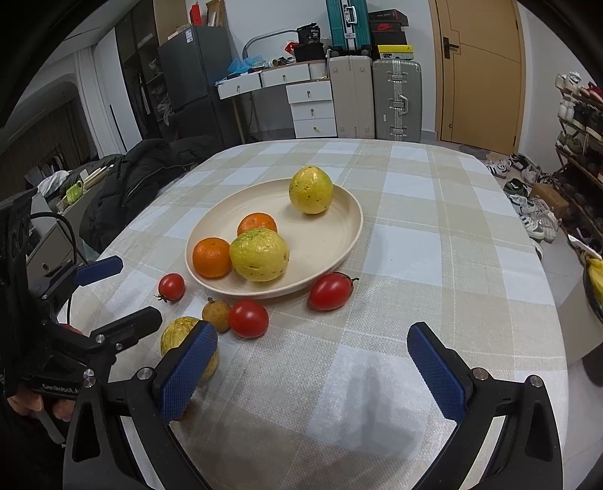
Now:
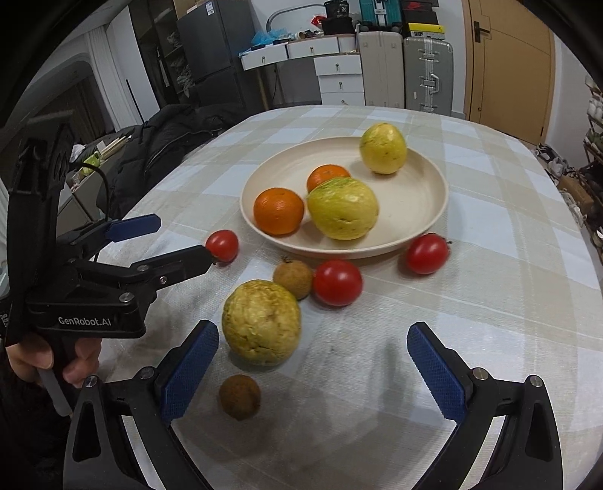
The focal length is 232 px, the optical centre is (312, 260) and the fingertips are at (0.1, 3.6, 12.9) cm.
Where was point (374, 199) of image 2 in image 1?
[282, 246]
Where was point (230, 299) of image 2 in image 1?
[165, 331]
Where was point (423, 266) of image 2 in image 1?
[326, 303]
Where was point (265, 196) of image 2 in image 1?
[200, 246]
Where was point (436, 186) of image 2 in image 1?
[355, 224]
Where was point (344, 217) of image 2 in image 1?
[252, 265]
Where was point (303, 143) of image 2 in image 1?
[250, 187]
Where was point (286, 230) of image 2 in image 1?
[218, 274]
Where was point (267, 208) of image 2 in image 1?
[200, 256]
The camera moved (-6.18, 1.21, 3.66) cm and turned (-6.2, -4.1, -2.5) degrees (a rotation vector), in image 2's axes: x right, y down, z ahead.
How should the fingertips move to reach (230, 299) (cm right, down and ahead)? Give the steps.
In image 1: (165, 331)
Lens distortion: too large to triangulate
Depth ≈ 13.1 cm
Right of the camera ≈ -4.9 cm
Down from the camera ≈ 2.3 cm
Offset = (right, down, depth) - fingertips = (-4.9, 2.3, 13.1) - (0.1, 3.6, 12.9) = (-5.0, -1.3, 0.2) cm
Would closing now pinch that exact spot? maybe
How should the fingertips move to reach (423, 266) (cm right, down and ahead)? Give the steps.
In image 1: (326, 303)
Lens distortion: too large to triangulate
Depth ≈ 16.3 cm
Right of the camera ≈ 8.5 cm
Down from the camera ≈ 0.4 cm
Offset = (right, down, depth) - fingertips = (8.5, 0.4, 16.3) - (0.1, 3.6, 12.9) = (8.4, -3.2, 3.4) cm
Would closing now pinch that exact spot? no
